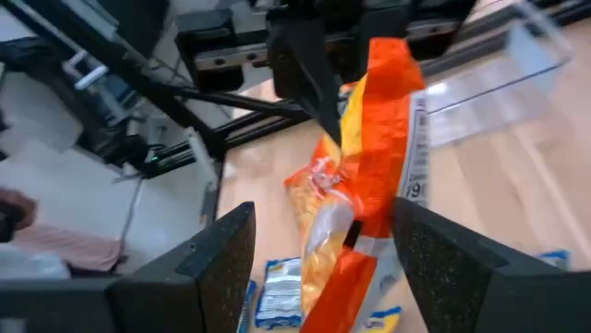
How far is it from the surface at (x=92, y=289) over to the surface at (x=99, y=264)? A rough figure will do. 265 cm
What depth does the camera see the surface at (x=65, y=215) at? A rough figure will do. 243 cm
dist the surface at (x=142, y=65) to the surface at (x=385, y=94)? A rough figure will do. 58 cm
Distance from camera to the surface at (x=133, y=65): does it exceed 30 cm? Yes
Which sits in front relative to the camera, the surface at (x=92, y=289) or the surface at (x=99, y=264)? The surface at (x=92, y=289)
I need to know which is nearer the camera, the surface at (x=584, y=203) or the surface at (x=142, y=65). The surface at (x=584, y=203)
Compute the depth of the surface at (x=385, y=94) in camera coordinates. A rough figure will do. 11 cm
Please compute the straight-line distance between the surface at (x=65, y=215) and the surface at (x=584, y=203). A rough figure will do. 308 cm
